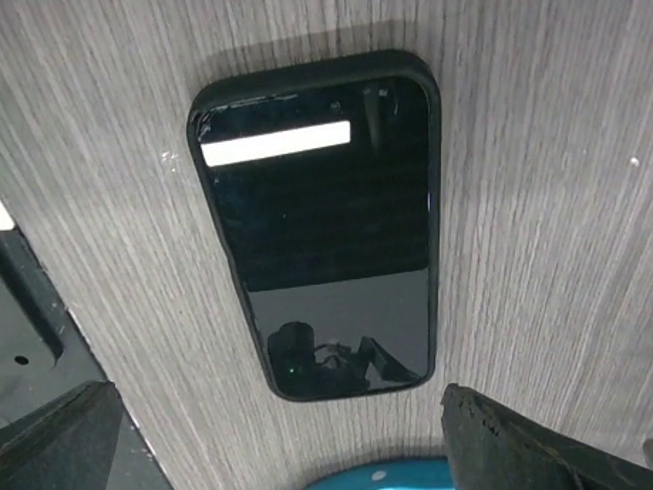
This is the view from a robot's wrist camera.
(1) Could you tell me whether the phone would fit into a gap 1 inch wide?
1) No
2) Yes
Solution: 1
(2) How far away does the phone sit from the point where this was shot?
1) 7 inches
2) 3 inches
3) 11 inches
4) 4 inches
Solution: 1
